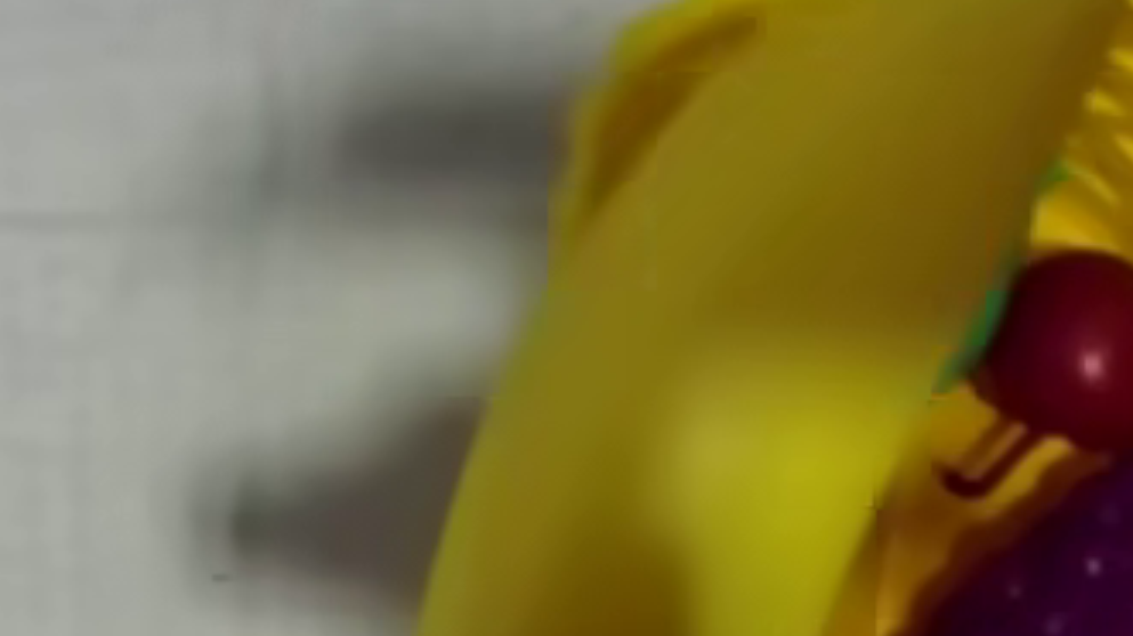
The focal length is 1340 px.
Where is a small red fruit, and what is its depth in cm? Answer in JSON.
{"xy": [1076, 340], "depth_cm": 27.3}
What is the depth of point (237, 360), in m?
0.298
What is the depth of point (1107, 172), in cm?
28.8
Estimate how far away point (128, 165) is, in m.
0.298
